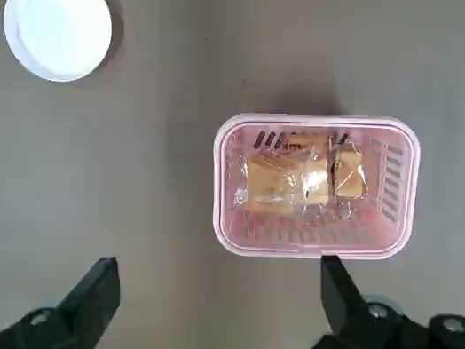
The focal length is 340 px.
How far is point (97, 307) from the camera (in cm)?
12.0
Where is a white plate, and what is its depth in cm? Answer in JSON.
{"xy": [58, 25], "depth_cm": 58.8}
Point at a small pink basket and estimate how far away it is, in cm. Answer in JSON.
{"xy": [379, 231], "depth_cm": 49.6}
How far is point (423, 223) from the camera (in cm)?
62.8
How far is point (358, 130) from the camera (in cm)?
53.9
